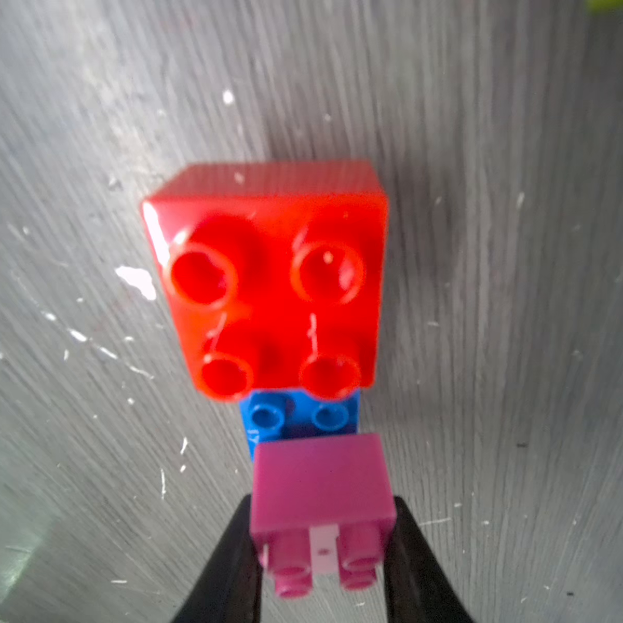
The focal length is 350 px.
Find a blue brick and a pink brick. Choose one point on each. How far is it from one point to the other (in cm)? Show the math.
Blue brick: pixel (279, 414), depth: about 8.3 cm
Pink brick: pixel (321, 478), depth: about 8.1 cm
Gap in the image plane: about 1.7 cm
Depth gap = 8.3 - 8.1 = 0.2 cm
Straight-line distance = sqrt(gap in the image plane^2 + depth gap^2) = sqrt(1.7^2 + 0.2^2) = 1.7 cm
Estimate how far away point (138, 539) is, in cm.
16.4
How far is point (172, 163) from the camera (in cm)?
7.8
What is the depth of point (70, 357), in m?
0.107
